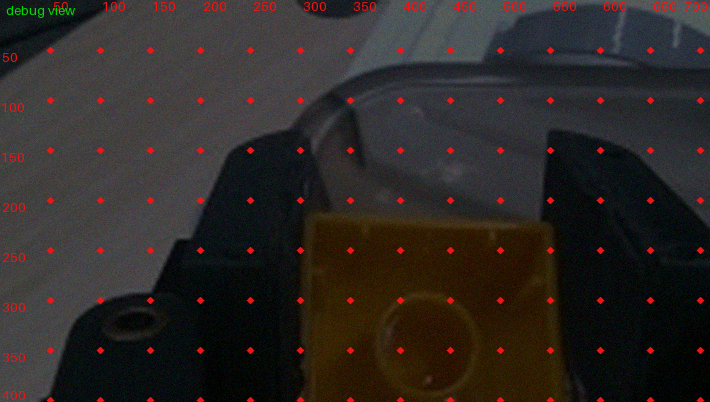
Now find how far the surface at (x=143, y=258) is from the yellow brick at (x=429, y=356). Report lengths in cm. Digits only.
26
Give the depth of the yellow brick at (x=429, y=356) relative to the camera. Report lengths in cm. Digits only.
10
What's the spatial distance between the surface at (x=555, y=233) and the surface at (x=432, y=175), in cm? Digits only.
13
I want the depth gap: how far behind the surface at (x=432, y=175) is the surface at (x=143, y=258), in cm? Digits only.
11
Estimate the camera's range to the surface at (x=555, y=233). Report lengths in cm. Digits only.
10
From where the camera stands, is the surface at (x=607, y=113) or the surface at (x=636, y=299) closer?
surface at (x=636, y=299)
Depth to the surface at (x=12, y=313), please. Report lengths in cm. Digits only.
33
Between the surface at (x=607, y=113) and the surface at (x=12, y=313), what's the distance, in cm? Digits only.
25
